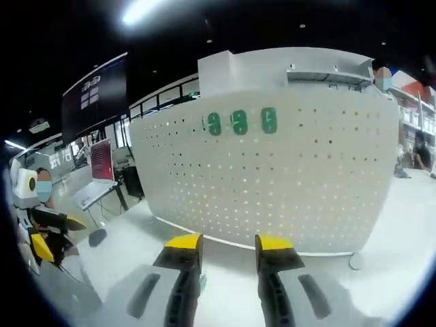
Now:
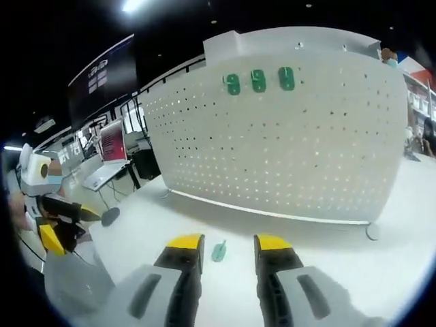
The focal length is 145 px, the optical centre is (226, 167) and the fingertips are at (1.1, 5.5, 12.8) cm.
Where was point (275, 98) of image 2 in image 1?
[257, 141]
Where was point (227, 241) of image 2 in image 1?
[208, 273]
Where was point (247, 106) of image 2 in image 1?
[228, 148]
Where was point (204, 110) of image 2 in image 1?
[186, 148]
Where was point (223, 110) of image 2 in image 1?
[204, 150]
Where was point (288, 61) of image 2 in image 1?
[271, 101]
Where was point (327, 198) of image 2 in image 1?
[310, 226]
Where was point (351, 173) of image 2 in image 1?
[335, 202]
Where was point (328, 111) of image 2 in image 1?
[312, 149]
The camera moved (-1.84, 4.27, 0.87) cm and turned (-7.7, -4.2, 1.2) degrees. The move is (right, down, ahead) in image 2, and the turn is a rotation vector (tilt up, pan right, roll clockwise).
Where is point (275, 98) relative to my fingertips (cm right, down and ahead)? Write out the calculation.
In image 1: (257, 141)
Lens distortion: too large to triangulate
Estimated depth ≈ 22.6 cm
Right of the camera ≈ 8.6 cm
Down from the camera ≈ -12.3 cm
From the fingertips = (right, down, depth) - fingertips = (8.6, -12.3, 22.6) - (1.1, 5.5, 12.8) = (7.5, -17.8, 9.8) cm
Would the fingertips close on that exact spot? no
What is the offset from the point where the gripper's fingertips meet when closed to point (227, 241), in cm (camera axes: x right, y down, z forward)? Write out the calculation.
In image 1: (208, 273)
Lens distortion: too large to triangulate
Estimated depth ≈ 30.0 cm
Right of the camera ≈ 0.2 cm
Down from the camera ≈ 16.9 cm
From the fingertips = (right, down, depth) - fingertips = (0.2, 16.9, 30.0) - (1.1, 5.5, 12.8) = (-0.9, 11.4, 17.2) cm
Would the fingertips close on that exact spot? no
